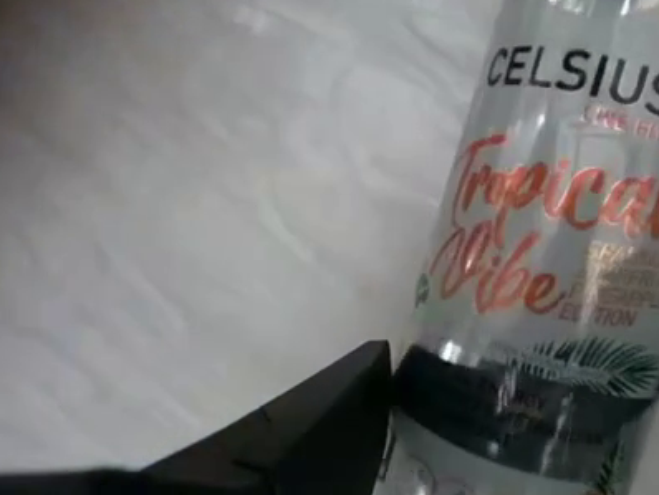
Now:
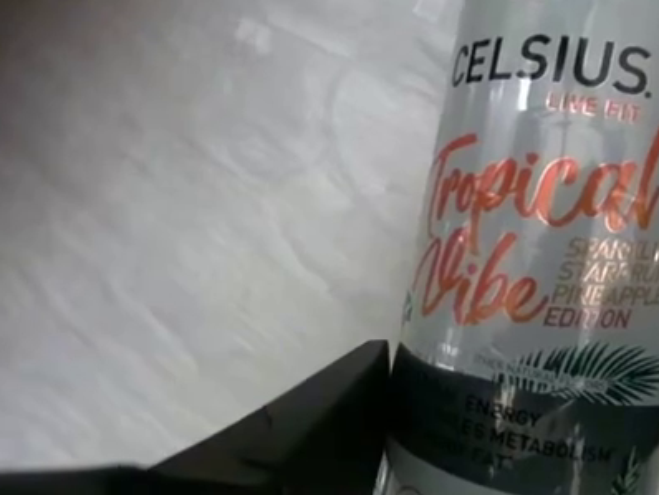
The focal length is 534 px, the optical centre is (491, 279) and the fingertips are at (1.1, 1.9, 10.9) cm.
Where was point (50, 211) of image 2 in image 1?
[46, 178]
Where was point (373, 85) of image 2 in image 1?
[367, 68]
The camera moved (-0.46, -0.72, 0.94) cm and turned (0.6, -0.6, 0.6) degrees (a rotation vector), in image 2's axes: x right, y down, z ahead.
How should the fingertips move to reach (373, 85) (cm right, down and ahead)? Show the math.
In image 1: (367, 68)
Lens distortion: small
Without the rotation = (367, 68) rotated by (-0.6, 0.6, -0.6) degrees = (371, 76)
Disparity in y = 76 - 85 = -9 px, too small to triangulate
Depth ≈ 14.6 cm
Right of the camera = (x - centre x) · depth / focal length = (373 - 491) · 14.6 / 534 = -3.2 cm
Down from the camera = (y - centre y) · depth / focal length = (85 - 279) · 14.6 / 534 = -5.3 cm
From the fingertips = (right, down, depth) - fingertips = (-3.2, -5.3, 14.6) - (1.1, 1.9, 10.9) = (-4.3, -7.2, 3.7) cm
Between the fingers? no
